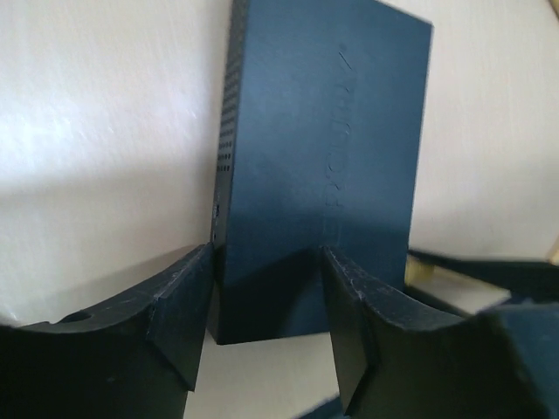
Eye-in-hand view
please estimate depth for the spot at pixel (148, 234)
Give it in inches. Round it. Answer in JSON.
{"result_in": 6}
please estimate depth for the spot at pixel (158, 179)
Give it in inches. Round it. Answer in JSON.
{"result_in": 6}
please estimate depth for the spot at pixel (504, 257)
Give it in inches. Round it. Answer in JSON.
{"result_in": 10}
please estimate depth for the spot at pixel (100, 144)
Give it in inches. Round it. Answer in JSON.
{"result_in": 5}
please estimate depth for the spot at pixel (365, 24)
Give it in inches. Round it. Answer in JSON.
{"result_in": 6}
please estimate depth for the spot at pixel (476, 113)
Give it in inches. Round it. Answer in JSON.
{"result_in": 9}
